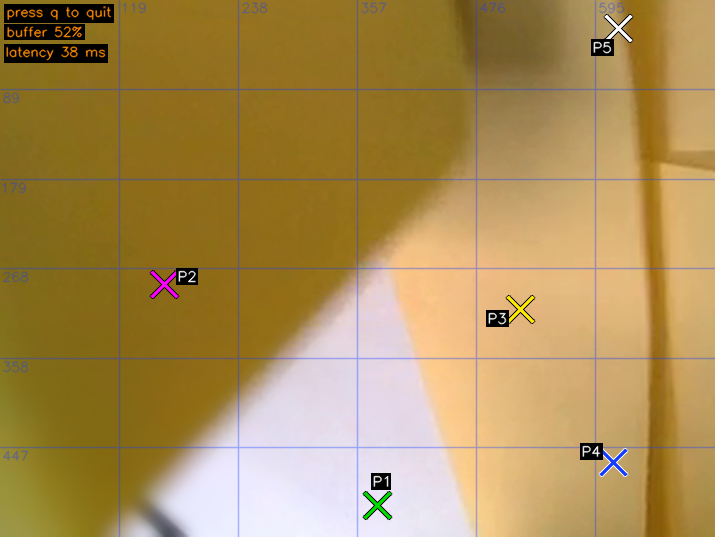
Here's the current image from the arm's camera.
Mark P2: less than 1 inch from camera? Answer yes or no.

no

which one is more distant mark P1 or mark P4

mark P1

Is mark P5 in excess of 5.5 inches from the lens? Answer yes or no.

no

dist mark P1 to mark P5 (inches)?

2.4

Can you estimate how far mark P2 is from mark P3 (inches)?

1.6

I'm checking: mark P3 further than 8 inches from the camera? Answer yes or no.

no

